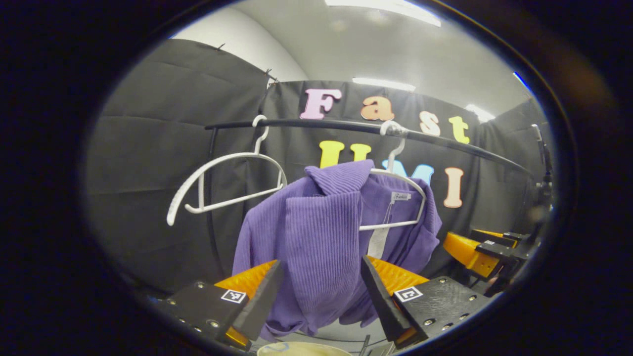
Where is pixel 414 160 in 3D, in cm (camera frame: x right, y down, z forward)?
(57.4, -12.8, 80.0)

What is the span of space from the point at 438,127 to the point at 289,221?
1.164 meters

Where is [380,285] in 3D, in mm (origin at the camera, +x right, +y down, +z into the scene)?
(41, 77, 74)

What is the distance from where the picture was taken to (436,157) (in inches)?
29.65

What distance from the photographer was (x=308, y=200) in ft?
0.349

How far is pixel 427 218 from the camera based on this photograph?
0.178 metres

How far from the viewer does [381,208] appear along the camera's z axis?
18.2 cm

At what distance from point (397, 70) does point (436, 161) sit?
231.7cm

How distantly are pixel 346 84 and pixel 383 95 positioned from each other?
0.267 meters

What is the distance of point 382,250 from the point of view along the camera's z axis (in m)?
0.192

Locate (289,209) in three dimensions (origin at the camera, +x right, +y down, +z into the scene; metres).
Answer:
(-0.019, 0.024, 0.107)

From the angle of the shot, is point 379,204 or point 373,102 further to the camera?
point 373,102

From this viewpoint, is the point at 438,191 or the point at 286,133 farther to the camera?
the point at 286,133

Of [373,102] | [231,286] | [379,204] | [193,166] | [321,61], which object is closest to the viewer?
[231,286]

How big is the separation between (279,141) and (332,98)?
0.481 meters

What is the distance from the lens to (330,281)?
10.0cm

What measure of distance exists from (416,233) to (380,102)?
1014mm

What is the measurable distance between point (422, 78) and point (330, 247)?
3.198 meters

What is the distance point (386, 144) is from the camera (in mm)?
866

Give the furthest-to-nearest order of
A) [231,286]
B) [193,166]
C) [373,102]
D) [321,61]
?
[321,61] → [373,102] → [193,166] → [231,286]

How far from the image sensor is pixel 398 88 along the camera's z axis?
0.890m

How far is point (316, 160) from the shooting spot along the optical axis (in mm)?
958

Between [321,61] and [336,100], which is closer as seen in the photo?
[336,100]
